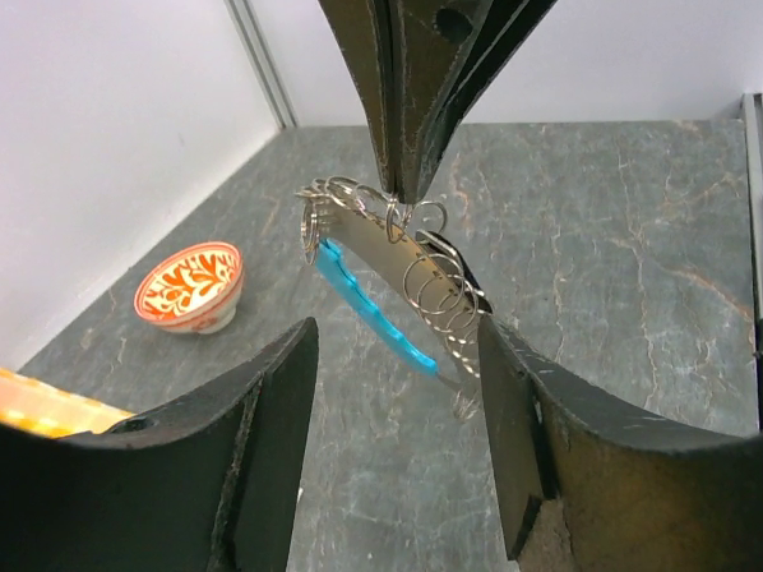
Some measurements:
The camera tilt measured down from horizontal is 41°.
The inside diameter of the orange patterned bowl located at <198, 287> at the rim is 10.7 centimeters.
